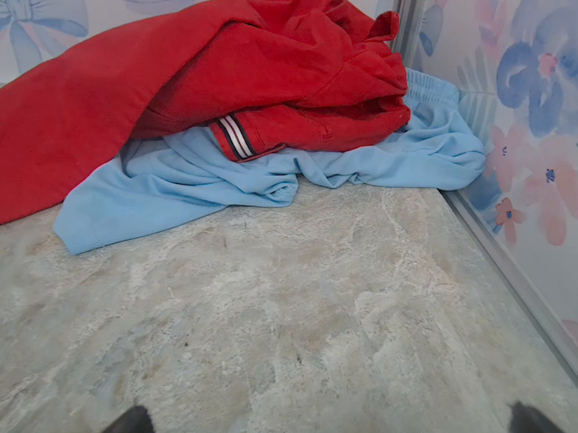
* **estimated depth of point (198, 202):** 36 centimeters
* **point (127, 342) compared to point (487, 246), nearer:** point (127, 342)
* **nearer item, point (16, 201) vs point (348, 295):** point (348, 295)
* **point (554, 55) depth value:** 32 centimeters
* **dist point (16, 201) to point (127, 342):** 18 centimeters
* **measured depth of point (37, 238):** 34 centimeters
